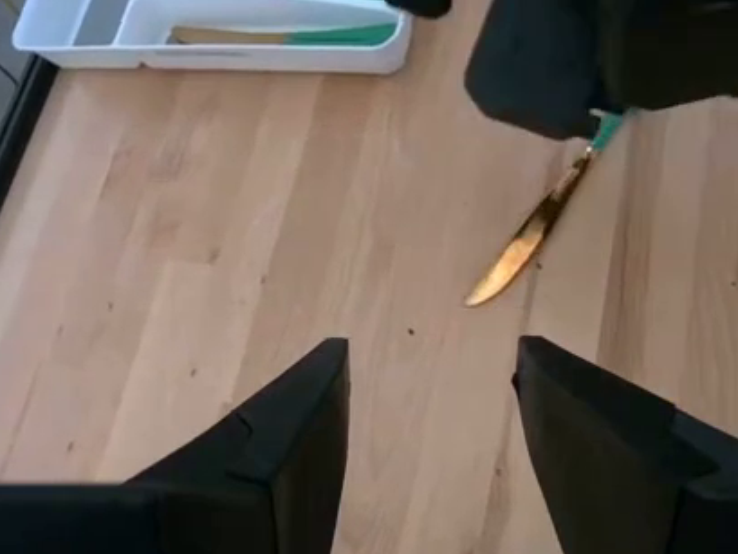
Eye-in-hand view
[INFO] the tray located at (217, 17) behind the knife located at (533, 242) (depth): 0.119 m
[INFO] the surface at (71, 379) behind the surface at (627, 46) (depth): 0.321 m
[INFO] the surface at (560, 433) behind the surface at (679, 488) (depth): 0.028 m
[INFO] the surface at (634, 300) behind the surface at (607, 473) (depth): 0.279 m
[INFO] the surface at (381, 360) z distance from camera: 0.389 m
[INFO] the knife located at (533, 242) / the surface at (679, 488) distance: 0.334 m
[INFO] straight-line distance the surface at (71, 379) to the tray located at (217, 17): 0.325 m
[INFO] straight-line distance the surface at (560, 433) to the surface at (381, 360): 0.307 m
